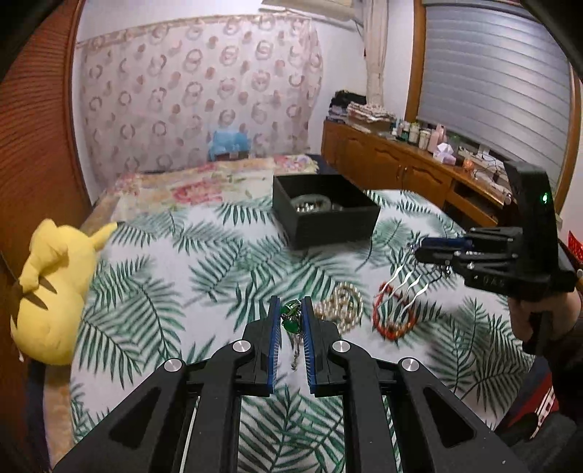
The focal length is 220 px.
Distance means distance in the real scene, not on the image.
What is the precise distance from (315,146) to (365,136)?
72.6 cm

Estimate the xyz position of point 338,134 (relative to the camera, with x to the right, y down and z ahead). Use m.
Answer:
(0.457, -1.101, 1.960)

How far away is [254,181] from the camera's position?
1170 millimetres

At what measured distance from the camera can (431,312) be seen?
0.230 meters

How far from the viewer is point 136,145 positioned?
1.512 meters

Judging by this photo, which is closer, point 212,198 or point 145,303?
point 145,303

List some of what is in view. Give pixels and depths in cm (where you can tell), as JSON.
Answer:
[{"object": "silver hair comb", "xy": [406, 287], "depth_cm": 26.1}, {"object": "red bracelet", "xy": [392, 316]}, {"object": "black box", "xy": [324, 215], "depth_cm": 27.5}, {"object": "leaf-patterned bedspread", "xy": [175, 276], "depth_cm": 24.6}, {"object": "yellow plush toy", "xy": [50, 291]}, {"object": "green pendant", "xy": [290, 316], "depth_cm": 12.6}]

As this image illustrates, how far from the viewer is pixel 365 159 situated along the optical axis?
170.7cm

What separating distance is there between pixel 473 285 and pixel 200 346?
9.66 inches

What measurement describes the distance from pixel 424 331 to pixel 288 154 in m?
2.211

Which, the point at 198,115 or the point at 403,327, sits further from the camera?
the point at 198,115

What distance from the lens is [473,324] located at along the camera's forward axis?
0.694 ft

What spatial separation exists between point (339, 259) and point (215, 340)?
7.25 inches

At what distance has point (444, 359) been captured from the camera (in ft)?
0.589

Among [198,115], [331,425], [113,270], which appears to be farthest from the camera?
[198,115]

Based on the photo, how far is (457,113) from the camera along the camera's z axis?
1.158m

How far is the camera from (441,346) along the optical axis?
7.56 inches

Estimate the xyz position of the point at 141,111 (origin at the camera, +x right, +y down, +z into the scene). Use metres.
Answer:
(-1.296, -1.183, 1.346)
